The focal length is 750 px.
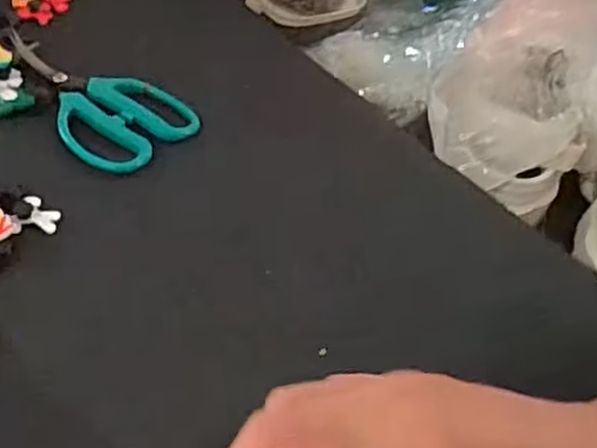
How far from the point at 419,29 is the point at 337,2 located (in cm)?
9.4

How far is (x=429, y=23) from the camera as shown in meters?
0.783

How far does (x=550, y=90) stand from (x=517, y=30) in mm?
55

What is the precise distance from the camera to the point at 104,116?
1.598 feet

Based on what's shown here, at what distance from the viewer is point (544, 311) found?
1.395 feet

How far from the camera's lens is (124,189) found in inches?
17.78

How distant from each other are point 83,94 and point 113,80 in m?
0.025

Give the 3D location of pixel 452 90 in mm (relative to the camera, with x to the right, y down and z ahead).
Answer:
(126, -110, 644)

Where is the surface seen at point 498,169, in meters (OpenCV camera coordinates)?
(0.149, -0.040, 0.589)

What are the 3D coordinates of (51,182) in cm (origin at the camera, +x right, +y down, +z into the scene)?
(-15.1, -2.6, 44.5)

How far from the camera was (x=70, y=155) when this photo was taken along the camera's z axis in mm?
462

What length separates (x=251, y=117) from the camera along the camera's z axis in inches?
20.31

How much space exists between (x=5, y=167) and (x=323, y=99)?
0.228m

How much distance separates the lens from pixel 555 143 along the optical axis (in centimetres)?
58.8

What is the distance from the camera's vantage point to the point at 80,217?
42.7 centimetres

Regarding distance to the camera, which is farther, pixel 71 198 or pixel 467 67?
pixel 467 67

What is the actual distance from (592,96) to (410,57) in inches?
7.77

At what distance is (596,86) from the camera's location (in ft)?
1.966

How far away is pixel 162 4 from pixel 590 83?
1.132ft
